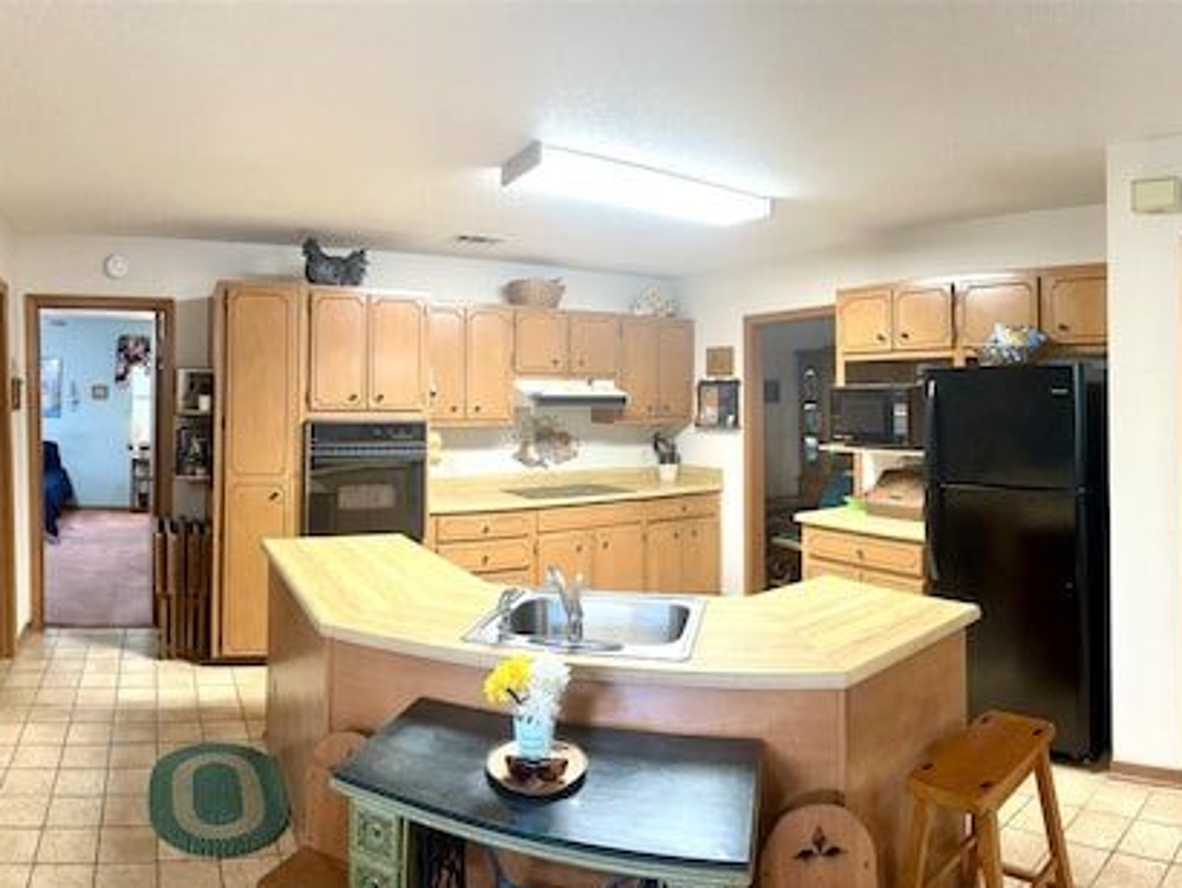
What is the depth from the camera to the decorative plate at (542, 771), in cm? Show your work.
Edges: (484, 769), (588, 769)
Actual size across the view ≈ 20.3 cm
Size in pixels = 588 − 484 = 104 px
Focal length ≈ 990 px
Depth = focal length × actual size / size in pixels = 990 × 20.3 / 104 = 193.2 cm
